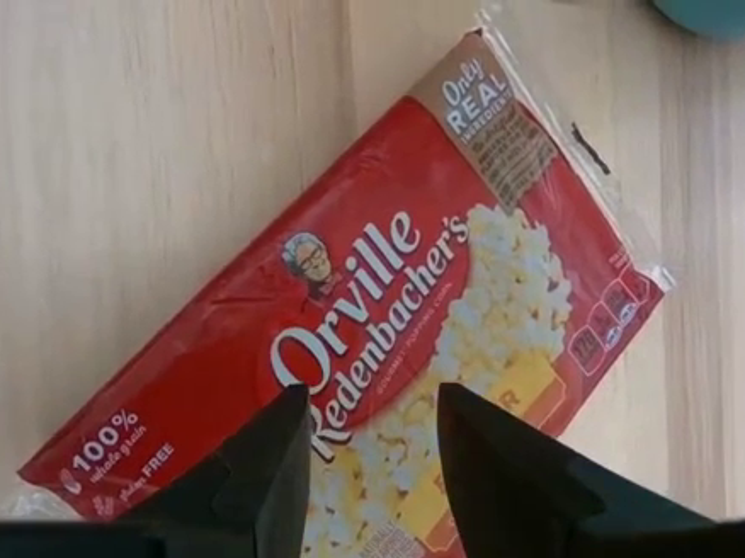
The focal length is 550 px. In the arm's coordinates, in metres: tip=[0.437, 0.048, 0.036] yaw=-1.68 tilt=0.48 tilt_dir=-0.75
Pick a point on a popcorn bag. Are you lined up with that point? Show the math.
Popcorn bag: pixel (375, 332)
Spot straight below the gripper: (342, 387)
Gap right in the picture ~ 0.008 m
Gap up in the picture ~ 0.014 m
Picture right, in the arm's axes = (cos(yaw), sin(yaw)) = (cos(-1.68), sin(-1.68)) = (-0.109, -0.994)
Picture up, in the arm's axes = (-sin(yaw), cos(yaw)) = (0.994, -0.109)
Move = gap right * picture right + gap up * picture up = 0.008 * (-0.109, -0.994) + 0.014 * (0.994, -0.109) = (0.013, -0.009) m
Goal = tip + move = (0.437, 0.048) + (0.013, -0.009) = (0.450, 0.039) m
Length of the move = sqrt(0.013**2 + (-0.009)**2) = 0.016 m
Lined up (within 0.02 m)? 0.016 < 0.02, so yes
